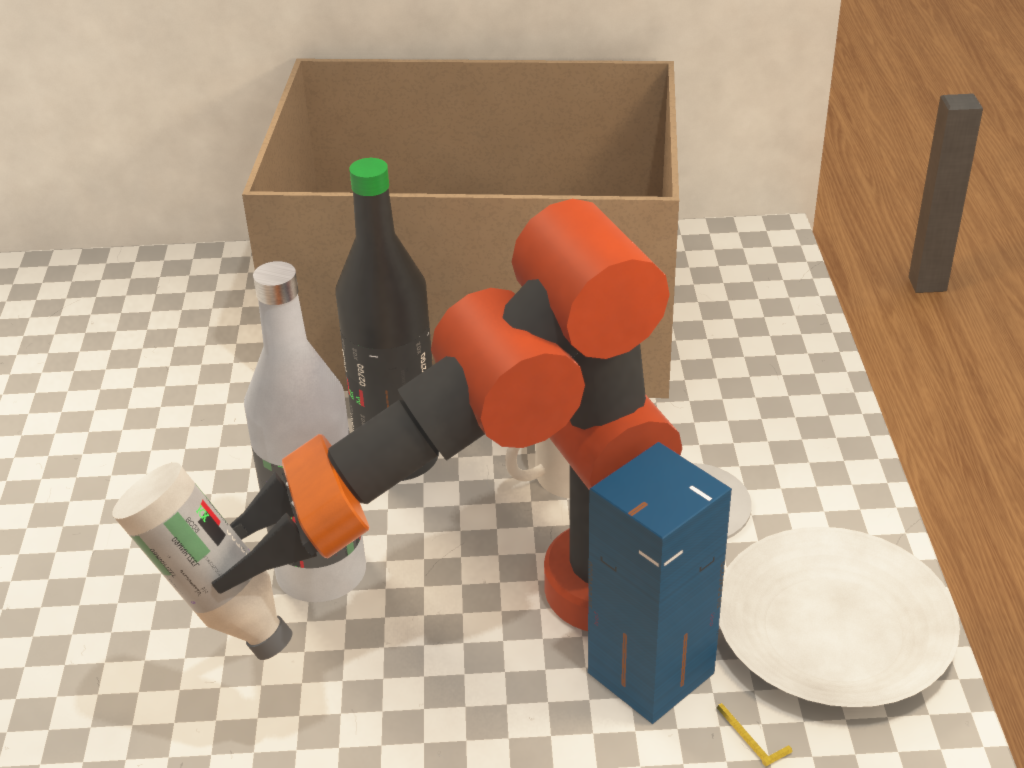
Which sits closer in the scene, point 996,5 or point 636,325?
point 636,325

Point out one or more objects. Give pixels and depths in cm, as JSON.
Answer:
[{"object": "plate", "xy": [838, 617], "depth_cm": 115.7}, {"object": "box", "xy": [655, 579], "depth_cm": 99.0}]

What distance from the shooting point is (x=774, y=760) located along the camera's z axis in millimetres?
1053

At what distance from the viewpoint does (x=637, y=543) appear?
98.7 centimetres

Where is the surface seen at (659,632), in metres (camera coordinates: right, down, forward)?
(0.104, 0.175, 1.022)

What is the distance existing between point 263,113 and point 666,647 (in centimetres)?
76.5

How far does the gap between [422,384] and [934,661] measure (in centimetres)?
45.3

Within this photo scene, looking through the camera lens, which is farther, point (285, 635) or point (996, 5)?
point (996, 5)

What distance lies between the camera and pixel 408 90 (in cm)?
147.7

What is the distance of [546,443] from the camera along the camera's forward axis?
49.23 inches

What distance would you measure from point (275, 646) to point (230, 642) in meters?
0.17

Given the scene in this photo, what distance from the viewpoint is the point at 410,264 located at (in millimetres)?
1193

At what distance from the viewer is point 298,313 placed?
104.6 cm

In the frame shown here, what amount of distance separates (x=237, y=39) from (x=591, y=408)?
65.6 centimetres

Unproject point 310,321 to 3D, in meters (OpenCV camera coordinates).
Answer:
(-0.188, -0.058, 1.351)

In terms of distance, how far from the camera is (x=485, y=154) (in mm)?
1518

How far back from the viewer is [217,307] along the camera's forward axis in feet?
4.97

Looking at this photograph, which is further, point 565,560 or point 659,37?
point 659,37
